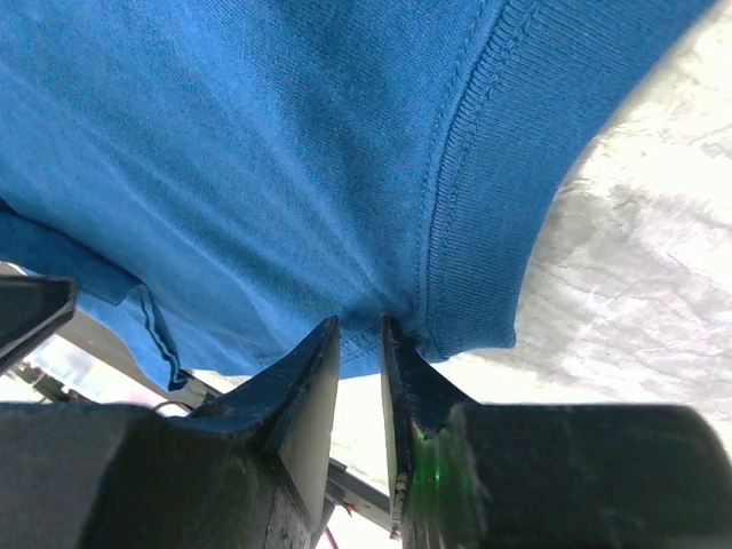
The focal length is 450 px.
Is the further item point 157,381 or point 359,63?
point 157,381

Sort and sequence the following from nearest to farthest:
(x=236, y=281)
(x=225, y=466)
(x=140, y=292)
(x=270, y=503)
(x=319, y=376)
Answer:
1. (x=225, y=466)
2. (x=270, y=503)
3. (x=319, y=376)
4. (x=236, y=281)
5. (x=140, y=292)

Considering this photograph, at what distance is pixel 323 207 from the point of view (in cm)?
11.7

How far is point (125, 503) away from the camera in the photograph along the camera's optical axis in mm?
37

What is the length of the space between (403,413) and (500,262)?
0.143 feet

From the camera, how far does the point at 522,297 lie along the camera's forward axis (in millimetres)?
116

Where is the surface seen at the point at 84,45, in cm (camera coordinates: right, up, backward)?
(-7.8, 6.1, -11.9)

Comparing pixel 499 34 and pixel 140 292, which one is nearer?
pixel 499 34

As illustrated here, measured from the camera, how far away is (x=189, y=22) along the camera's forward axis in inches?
3.79

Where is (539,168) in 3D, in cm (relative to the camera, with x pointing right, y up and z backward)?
(3.1, 1.9, -8.4)

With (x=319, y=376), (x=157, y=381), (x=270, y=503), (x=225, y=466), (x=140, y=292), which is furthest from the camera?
(x=157, y=381)

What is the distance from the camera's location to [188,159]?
0.440 feet

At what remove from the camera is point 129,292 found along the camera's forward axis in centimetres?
22.6

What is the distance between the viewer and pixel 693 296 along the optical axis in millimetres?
92

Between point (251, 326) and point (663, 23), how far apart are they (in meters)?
0.179

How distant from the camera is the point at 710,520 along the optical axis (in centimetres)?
2.9

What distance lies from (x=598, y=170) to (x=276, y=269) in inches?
4.09

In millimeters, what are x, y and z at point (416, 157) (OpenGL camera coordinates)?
(9, 24, -95)

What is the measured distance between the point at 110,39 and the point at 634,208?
0.129m

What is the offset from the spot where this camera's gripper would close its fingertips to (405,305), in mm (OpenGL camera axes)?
(14, 9, 20)

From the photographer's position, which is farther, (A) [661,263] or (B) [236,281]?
(B) [236,281]

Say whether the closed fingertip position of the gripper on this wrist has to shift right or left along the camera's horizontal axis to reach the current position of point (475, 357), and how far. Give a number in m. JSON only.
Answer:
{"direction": "right", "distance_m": 0.037}

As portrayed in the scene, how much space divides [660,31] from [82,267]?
24.6 cm

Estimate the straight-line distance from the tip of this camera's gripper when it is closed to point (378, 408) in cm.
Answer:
8.0

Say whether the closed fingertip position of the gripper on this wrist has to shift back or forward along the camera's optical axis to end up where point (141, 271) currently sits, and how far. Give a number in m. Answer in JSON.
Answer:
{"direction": "forward", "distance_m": 0.066}

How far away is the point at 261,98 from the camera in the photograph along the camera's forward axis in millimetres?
100
